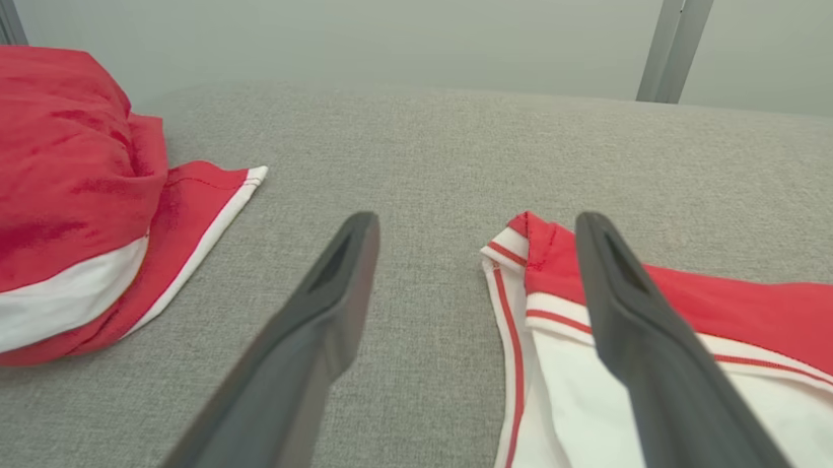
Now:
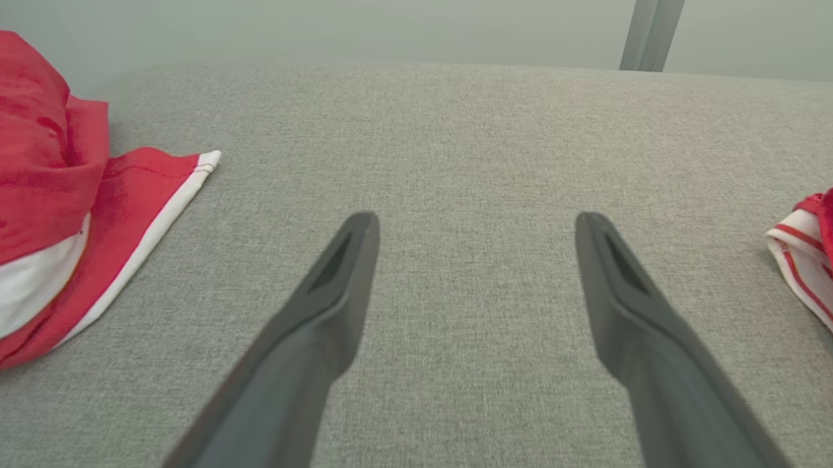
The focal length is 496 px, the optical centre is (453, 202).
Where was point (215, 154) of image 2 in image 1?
[262, 169]
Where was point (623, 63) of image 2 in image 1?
[639, 94]
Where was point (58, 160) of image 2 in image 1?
[129, 170]
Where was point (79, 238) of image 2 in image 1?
[144, 240]
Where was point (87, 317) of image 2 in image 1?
[151, 312]
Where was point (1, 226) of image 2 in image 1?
[83, 227]
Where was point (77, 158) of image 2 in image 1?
[143, 169]
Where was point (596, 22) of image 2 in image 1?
[614, 54]
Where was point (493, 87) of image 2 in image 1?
[517, 115]
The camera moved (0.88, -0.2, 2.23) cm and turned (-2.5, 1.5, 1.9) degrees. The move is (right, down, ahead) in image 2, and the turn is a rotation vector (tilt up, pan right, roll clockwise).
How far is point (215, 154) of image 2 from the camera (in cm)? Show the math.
Match in image 1: (262, 169)
Lens distortion: small
With the camera's turn undone = (262, 169) rotated by (2.5, -1.5, -1.9) degrees = (245, 153)
Parallax in x = 245 - 215 = 30 px
Pixels from centre = 245 - 453 = -208 px
Depth = (focal length · move right - pixels from centre · move ahead) / parallax = (496 · 0.88 - (-208) · 2.23) / 30 = (436.48 - (-463.84)) / 30 = 900.32 / 30 = 30.0 cm
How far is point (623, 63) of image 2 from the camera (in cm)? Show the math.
Match in image 1: (639, 94)
Lens distortion: small
With the camera's turn undone = (639, 94) rotated by (2.5, -1.5, -1.9) degrees = (622, 66)
Parallax in y = 66 - 63 = 3 px, too small to triangulate
Depth ≈ 78.3 cm
